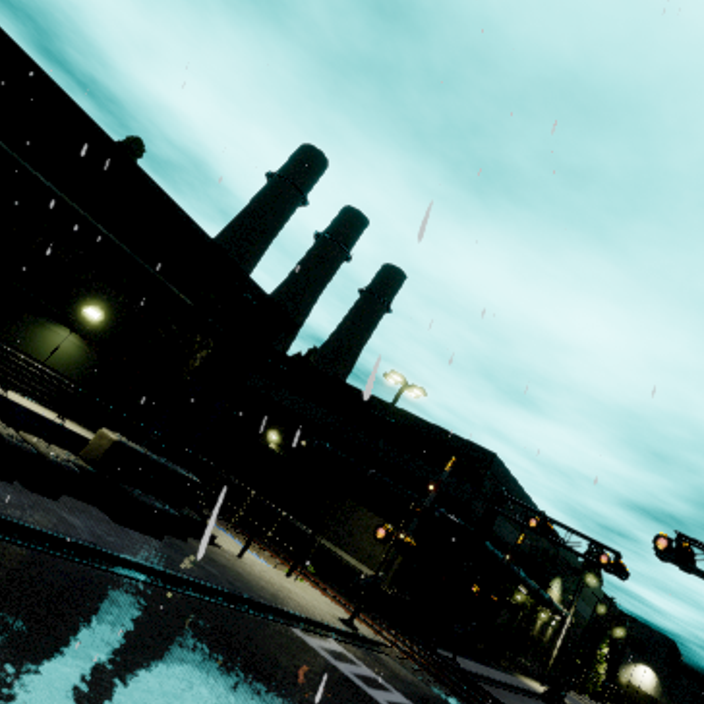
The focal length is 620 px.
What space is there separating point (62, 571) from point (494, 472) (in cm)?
2991

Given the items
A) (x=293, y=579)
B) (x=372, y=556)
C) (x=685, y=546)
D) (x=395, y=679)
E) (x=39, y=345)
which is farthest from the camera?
(x=372, y=556)

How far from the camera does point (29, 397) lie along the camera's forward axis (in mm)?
20785

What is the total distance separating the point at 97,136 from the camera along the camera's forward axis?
86.3ft

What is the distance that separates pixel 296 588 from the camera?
28134 millimetres

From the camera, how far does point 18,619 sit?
36.6 ft

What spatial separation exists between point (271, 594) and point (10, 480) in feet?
32.3

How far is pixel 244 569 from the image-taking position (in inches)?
991

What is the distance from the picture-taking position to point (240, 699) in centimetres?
1334

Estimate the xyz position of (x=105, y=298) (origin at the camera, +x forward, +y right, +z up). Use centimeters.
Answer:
(2120, -747, 189)

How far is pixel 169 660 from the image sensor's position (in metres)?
13.1

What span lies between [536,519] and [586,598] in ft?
135

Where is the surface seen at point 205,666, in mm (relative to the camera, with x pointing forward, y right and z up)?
(13959, -2602, -5992)

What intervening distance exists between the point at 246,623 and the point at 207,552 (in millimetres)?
5498

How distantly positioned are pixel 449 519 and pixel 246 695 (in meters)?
25.5

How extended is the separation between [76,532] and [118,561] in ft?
3.91

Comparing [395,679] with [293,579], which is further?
[293,579]

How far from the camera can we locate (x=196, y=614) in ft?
56.1

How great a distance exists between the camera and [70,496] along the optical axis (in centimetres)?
1974

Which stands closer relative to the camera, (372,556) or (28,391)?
(28,391)

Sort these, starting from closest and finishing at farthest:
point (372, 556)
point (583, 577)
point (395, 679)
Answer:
point (395, 679), point (372, 556), point (583, 577)

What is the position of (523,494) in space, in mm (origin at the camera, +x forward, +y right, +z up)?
(44923, 12718, -9971)
